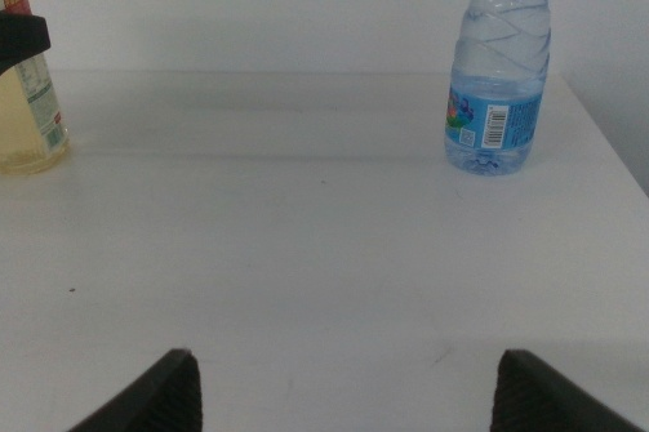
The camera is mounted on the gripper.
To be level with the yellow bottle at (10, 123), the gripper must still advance 32.0 centimetres.
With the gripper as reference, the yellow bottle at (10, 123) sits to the left.
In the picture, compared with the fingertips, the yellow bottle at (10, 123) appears higher.
